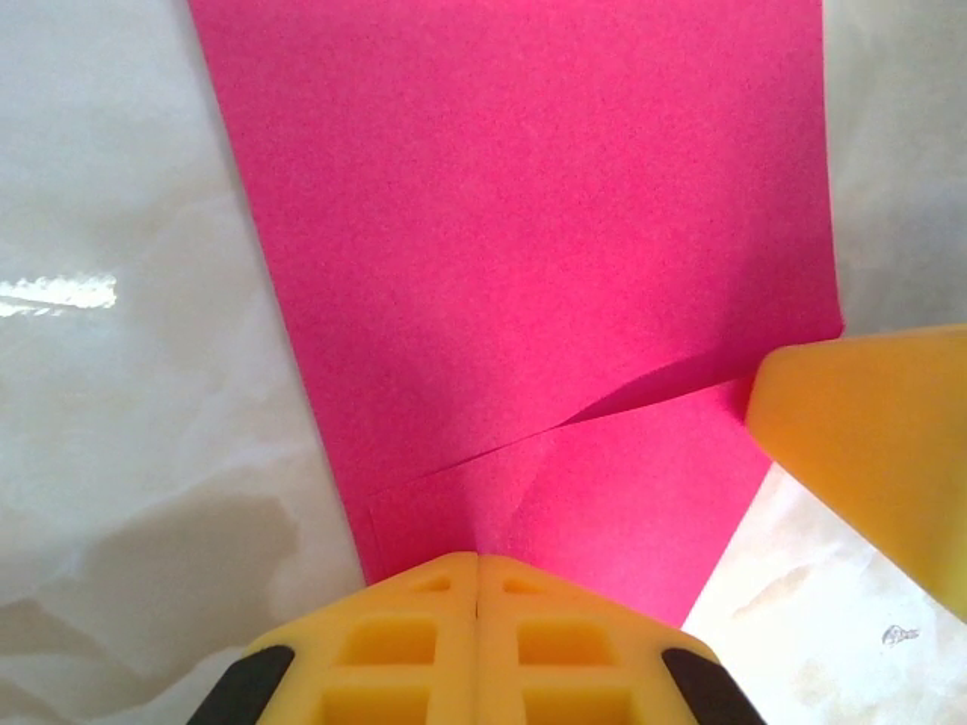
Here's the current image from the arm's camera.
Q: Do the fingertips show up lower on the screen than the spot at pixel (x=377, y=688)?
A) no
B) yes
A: A)
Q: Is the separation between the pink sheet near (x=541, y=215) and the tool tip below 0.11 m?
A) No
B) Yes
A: B)
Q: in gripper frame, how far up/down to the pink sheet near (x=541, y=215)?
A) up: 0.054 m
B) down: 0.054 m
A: A)
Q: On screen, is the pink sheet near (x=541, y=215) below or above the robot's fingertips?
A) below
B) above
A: B)
